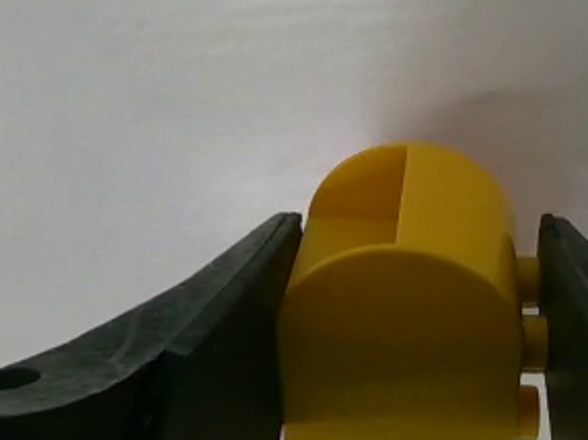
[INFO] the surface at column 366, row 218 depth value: 13.3 cm
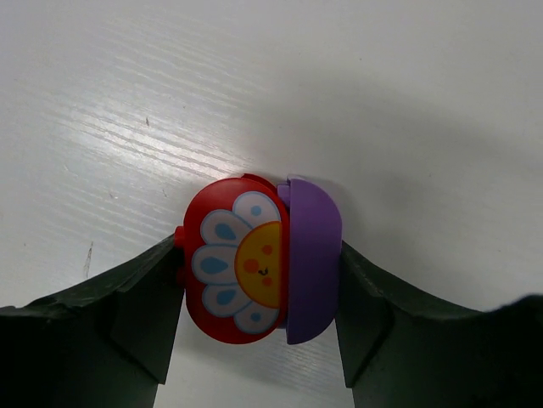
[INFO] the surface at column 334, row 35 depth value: 14.2 cm
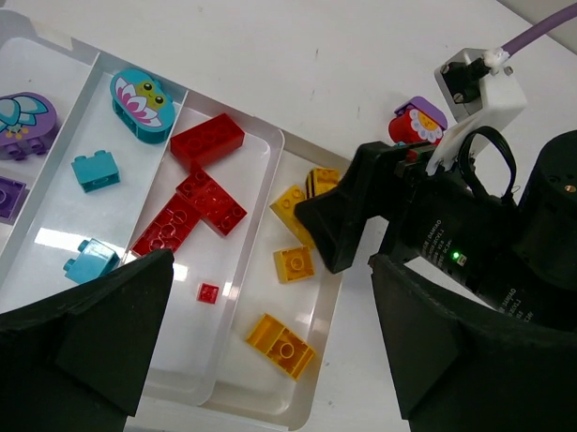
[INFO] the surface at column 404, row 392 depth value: 10.7 cm
